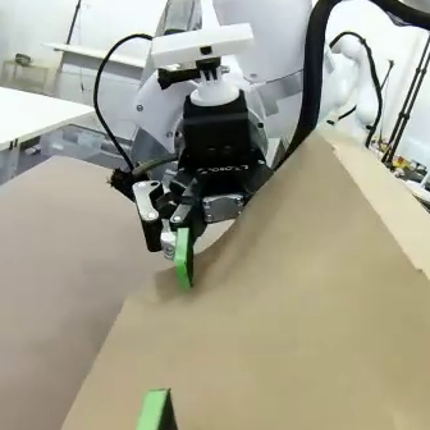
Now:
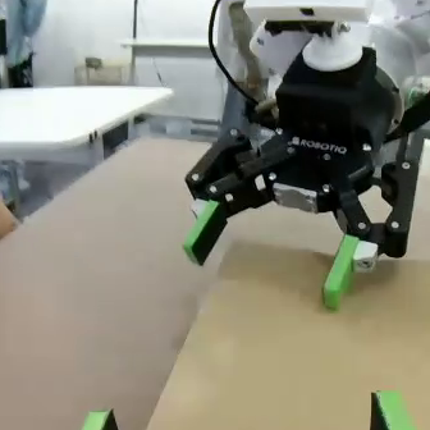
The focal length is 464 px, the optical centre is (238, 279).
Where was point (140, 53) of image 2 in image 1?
[69, 59]
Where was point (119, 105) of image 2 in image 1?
[40, 117]
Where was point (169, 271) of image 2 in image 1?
[67, 296]
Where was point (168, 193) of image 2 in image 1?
[74, 218]
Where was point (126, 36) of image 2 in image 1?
[60, 40]
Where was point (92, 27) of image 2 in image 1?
[30, 24]
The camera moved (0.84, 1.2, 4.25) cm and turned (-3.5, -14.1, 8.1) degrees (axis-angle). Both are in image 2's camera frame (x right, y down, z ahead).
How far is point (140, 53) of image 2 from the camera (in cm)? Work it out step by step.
In image 1: (69, 59)
Lens distortion: too large to triangulate
Estimated depth ≈ 294.3 cm
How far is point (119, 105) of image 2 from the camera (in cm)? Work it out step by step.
In image 1: (40, 117)
Lens distortion: too large to triangulate
Estimated depth ≈ 99.7 cm
